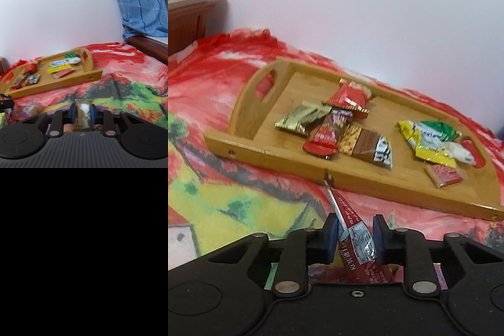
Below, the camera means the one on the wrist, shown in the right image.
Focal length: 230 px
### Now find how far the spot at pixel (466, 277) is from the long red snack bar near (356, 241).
84 mm

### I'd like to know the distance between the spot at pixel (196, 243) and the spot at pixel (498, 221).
354 mm

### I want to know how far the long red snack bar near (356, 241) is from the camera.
137 mm

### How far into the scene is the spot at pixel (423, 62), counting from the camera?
556 mm

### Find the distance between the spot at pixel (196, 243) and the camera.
155 mm

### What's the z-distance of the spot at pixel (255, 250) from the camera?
84 mm

